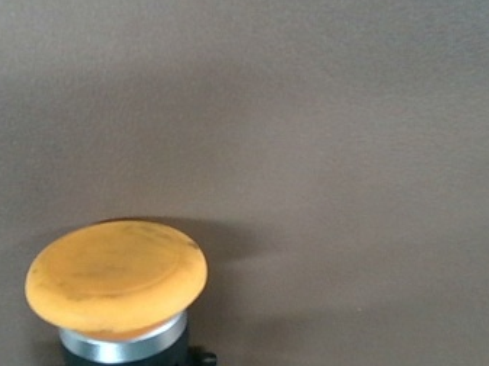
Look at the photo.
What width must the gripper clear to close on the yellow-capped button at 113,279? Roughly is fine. 4 cm
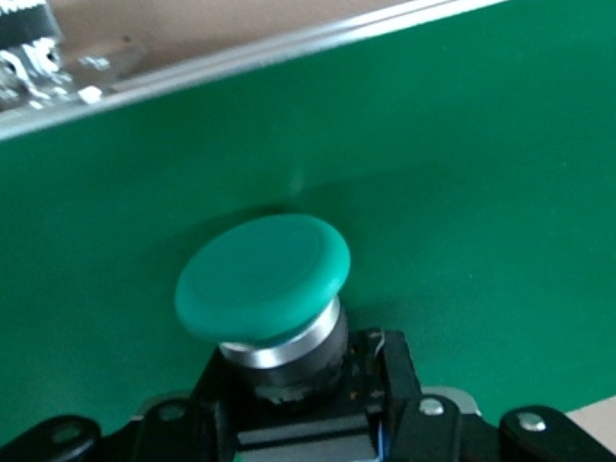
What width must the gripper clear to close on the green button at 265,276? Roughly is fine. 4 cm
